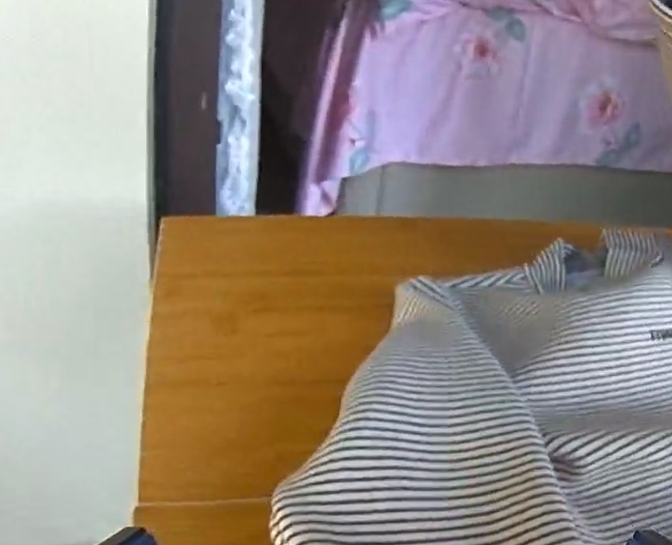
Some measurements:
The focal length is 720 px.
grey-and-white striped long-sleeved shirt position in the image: [657, 419]
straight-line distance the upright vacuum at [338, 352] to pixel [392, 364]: Upright vacuum not found
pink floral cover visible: True
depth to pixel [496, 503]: 23.9 centimetres
